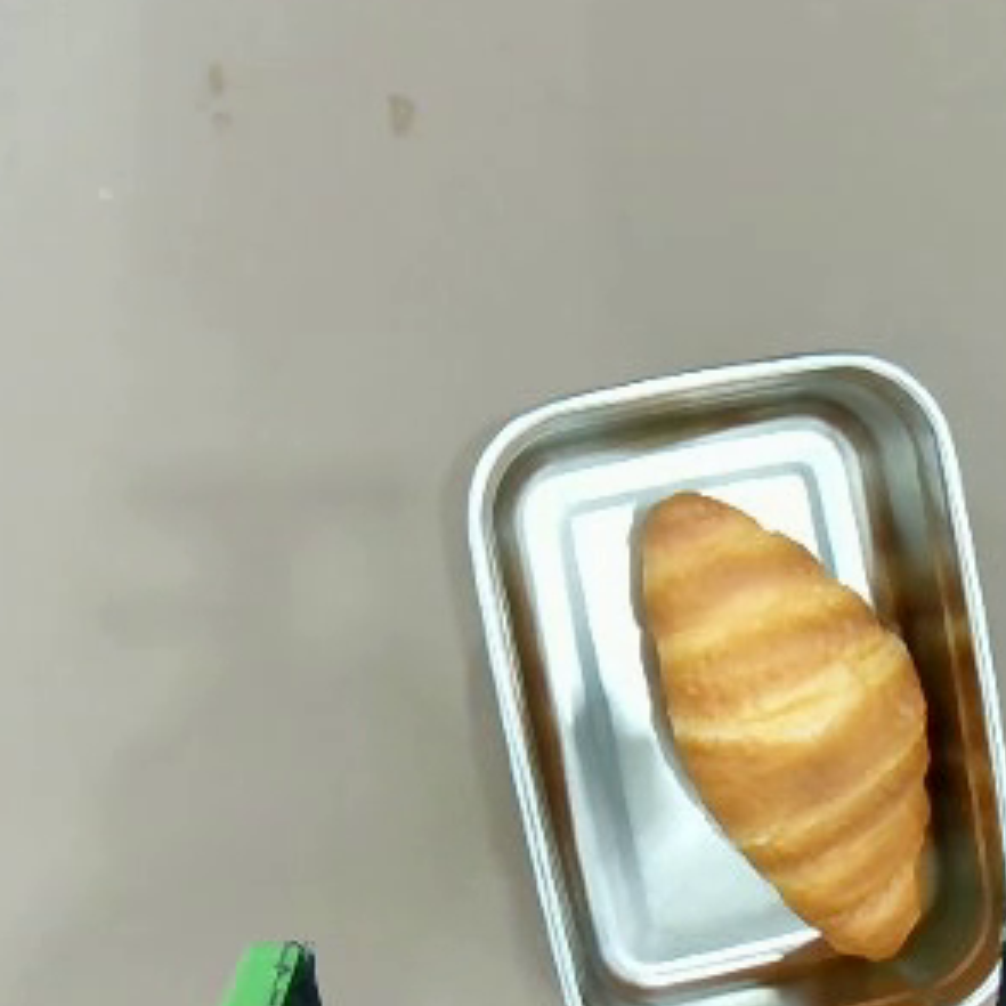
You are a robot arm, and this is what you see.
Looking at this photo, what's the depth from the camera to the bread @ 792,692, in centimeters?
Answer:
Somewhere near 32.0 cm.
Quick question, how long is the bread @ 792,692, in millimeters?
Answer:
Approximately 129 mm.
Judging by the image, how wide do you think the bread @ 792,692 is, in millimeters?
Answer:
67 mm, roughly.
